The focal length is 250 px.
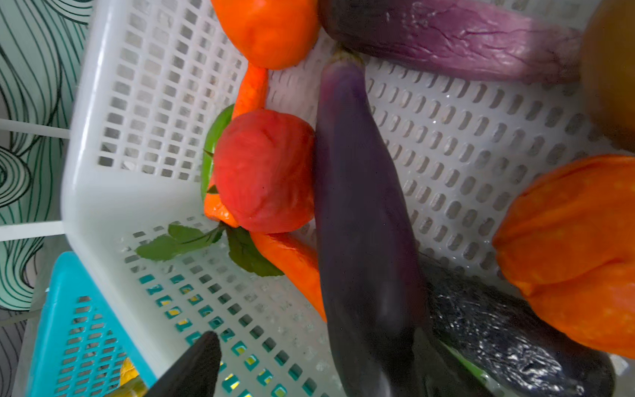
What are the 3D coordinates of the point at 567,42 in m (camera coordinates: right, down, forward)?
(0.112, -0.066, 0.115)

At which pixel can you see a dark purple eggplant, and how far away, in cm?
[365, 252], 10.5 cm

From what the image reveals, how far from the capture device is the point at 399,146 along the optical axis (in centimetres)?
17.1

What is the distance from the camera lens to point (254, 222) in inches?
5.66

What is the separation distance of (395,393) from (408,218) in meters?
0.06

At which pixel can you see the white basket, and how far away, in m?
(140,97), 0.180 m

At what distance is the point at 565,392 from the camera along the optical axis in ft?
0.33

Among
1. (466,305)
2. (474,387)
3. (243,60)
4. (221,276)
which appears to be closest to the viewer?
(474,387)

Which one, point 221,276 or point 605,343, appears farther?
point 221,276

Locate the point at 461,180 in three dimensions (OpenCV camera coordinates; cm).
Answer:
(8.8, -1.0, 15.5)

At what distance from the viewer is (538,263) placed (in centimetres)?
9.3

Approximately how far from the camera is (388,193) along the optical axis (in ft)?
0.37

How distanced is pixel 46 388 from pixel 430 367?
1.039 feet

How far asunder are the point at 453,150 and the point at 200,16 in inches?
7.76

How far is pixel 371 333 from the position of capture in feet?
0.32

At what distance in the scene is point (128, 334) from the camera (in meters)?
0.14

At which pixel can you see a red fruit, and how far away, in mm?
[263, 170], 130 mm

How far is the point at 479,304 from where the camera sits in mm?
118

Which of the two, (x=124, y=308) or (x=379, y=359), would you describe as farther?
(x=124, y=308)
